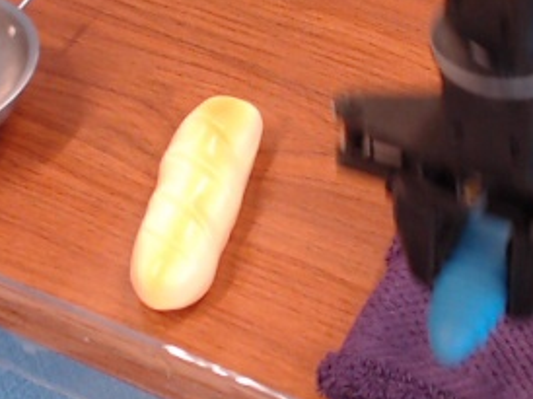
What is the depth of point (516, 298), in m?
0.364
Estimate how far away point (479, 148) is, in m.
0.323
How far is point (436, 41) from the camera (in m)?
0.302
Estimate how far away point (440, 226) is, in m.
0.361
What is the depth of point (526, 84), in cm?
29.1
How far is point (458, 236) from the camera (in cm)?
39.0
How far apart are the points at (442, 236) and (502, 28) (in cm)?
10.1
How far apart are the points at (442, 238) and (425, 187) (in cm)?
2.8
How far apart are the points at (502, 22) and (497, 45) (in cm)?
0.9
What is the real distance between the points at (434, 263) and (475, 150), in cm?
5.8
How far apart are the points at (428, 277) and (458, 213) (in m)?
0.022
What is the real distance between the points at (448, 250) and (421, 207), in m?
0.038
